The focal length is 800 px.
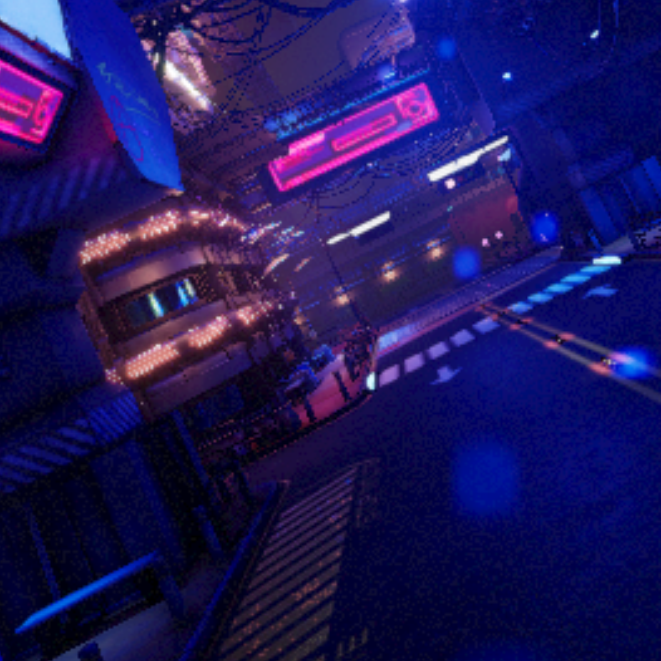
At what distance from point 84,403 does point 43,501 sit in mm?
1872

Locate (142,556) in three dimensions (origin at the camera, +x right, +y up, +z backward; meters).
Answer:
(-3.36, -3.97, -17.42)

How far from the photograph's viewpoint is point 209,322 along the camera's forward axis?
33504mm

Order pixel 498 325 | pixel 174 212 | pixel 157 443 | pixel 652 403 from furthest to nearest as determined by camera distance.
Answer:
1. pixel 174 212
2. pixel 498 325
3. pixel 157 443
4. pixel 652 403

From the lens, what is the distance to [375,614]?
1087 centimetres

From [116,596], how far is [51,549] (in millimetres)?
1531

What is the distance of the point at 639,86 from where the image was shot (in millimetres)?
36590

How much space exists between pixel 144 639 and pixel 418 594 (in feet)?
18.6

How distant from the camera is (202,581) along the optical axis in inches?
635

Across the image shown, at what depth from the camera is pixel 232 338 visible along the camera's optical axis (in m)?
35.4

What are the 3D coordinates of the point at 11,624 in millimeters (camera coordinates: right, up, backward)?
(-5711, -5107, -17858)

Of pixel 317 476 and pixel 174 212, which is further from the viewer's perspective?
pixel 174 212

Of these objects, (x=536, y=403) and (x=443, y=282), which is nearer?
(x=536, y=403)

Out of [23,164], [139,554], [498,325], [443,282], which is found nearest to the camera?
[23,164]

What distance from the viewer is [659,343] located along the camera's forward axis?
15.5 m

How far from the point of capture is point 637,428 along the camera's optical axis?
1183 centimetres

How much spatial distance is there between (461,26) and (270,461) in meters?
20.9

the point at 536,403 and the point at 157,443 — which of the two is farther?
the point at 157,443

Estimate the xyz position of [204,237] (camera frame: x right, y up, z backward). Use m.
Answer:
(-5.23, 4.31, -36.00)

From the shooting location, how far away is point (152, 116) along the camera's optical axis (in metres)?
20.4

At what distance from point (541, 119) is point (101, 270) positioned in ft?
68.1

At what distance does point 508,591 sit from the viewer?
9.38 m

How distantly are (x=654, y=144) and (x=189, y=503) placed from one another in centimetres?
2811
